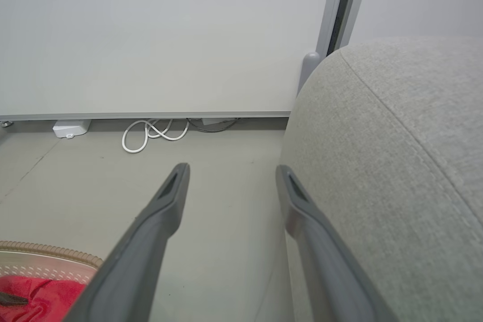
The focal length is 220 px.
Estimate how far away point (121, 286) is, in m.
0.057
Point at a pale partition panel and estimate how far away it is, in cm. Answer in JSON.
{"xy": [129, 58], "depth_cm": 53.2}
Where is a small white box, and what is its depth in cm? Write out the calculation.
Location: (69, 129)
Endpoints: (52, 129), (87, 129)
Apparent size = 87 − 52 = 35 px
Physical size ≈ 10.3 cm
Distance = focal length × physical size ÷ apparent size = 220 × 10.3 ÷ 35 = 64.7 cm
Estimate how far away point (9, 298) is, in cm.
27.5
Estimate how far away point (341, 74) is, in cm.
22.3
